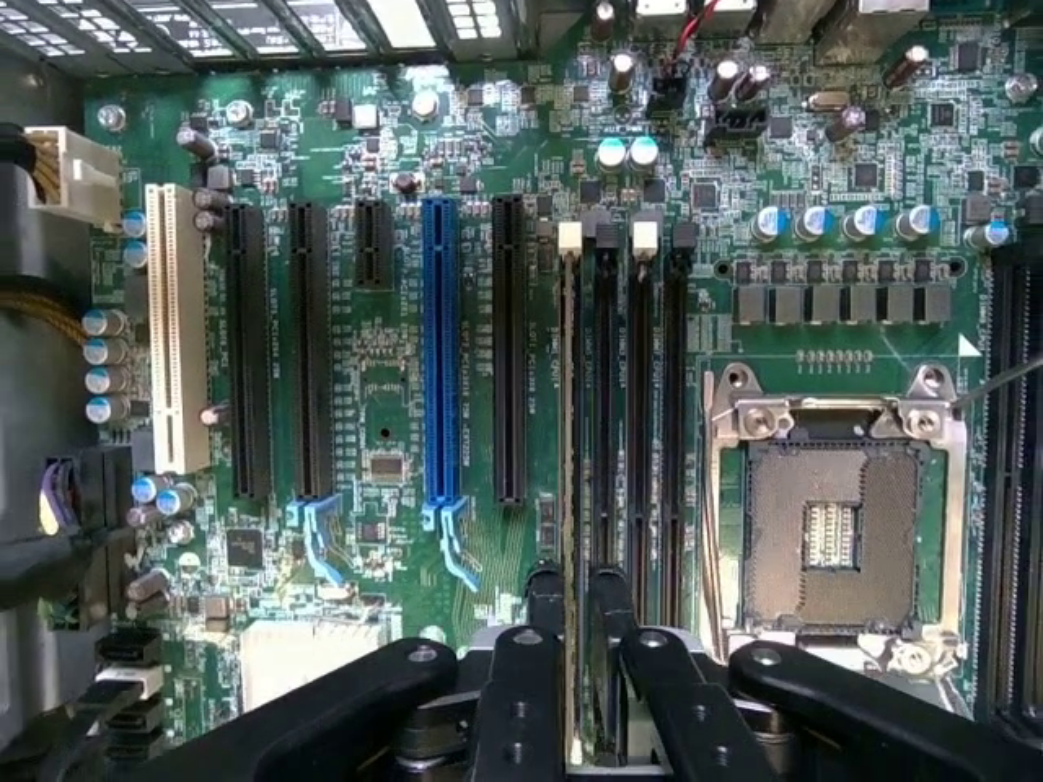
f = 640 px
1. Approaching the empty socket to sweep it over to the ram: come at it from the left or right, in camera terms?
right
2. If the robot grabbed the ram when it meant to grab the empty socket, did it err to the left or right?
left
